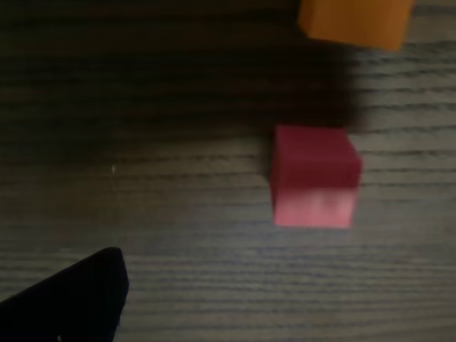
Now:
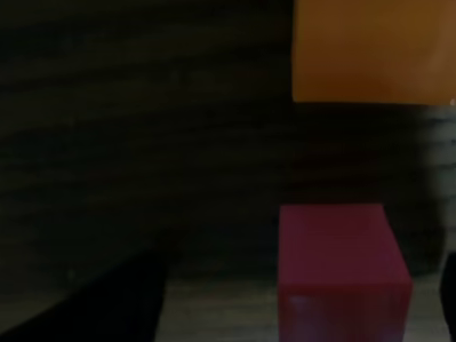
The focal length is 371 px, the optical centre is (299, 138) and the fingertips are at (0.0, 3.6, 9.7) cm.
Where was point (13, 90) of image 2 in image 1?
[106, 23]
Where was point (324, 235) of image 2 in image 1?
[306, 139]
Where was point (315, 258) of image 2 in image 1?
[303, 148]
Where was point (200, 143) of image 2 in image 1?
[228, 73]
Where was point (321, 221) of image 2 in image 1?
[304, 133]
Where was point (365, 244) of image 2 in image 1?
[332, 144]
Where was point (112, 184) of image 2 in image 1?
[162, 99]
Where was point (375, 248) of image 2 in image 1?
[339, 147]
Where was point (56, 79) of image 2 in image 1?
[138, 18]
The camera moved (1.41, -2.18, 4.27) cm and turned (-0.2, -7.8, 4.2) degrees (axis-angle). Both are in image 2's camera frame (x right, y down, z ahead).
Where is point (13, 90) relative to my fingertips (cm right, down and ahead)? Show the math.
Same point in image 1: (106, 23)
Lens distortion: small
Corrected for the turn = (106, 23) rotated by (0.2, 7.8, -4.2) degrees = (159, 40)
Parallax in x = 159 - 13 = 146 px
Pixels from centre = 159 - 299 = -140 px
Depth = (focal length × move right - pixels from centre × move ahead) / parallax = (371 × 1.41 - (-140) × 4.27) / 146 = (523.11 - (-597.8)) / 146 = 1120.91 / 146 = 7.7 cm
Right of the camera = (x - centre x) × depth / focal length = (13 - 299) × 7.7 / 371 = -5.9 cm
Down from the camera = (y - centre y) × depth / focal length = (90 - 138) × 7.7 / 371 = -1.0 cm
Offset = (right, down, depth) - fingertips = (-5.9, -1.0, 7.7) - (0.0, 3.6, 9.7) = (-5.9, -4.6, -2.0) cm
Between the fingers? no
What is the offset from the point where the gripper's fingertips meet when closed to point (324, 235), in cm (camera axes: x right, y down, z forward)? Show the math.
Same point in image 1: (306, 139)
Lens distortion: small
Corrected for the turn = (306, 139) rotated by (0.2, 7.8, -4.2) degrees = (357, 135)
Parallax in y = 135 - 235 = -100 px
Pixels from centre = 135 - 138 = -3 px
Depth = (focal length × move down - pixels from centre × move ahead) / parallax = (371 × (-2.18) - (-3) × 4.27) / (-100) = (-808.78 - (-12.81)) / (-100) = -795.97 / (-100) = 8.0 cm
Right of the camera = (x - centre x) × depth / focal length = (324 - 299) × 8.0 / 371 = 0.5 cm
Down from the camera = (y - centre y) × depth / focal length = (235 - 138) × 8.0 / 371 = 2.1 cm
Offset = (right, down, depth) - fingertips = (0.5, 2.1, 8.0) - (0.0, 3.6, 9.7) = (0.5, -1.5, -1.7) cm
Between the fingers? no
